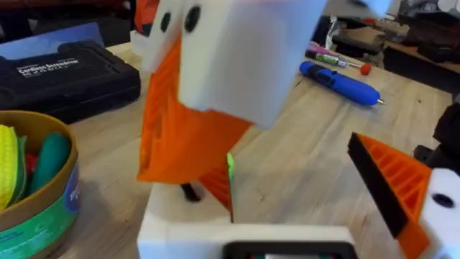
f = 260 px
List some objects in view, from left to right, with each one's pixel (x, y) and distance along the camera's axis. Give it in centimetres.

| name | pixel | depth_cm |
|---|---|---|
| brown bowl | [36, 126] | 27.5 |
| green toy vegetable | [55, 150] | 24.5 |
| blue electric screwdriver | [361, 93] | 59.5 |

